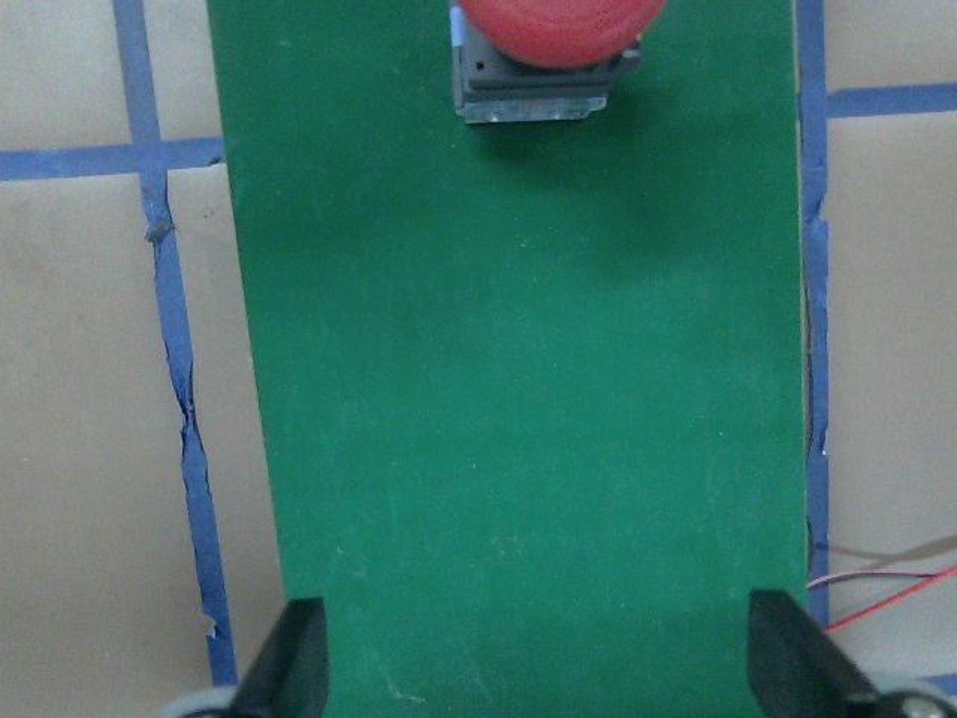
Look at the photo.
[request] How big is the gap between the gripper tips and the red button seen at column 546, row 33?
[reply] 0.121 m
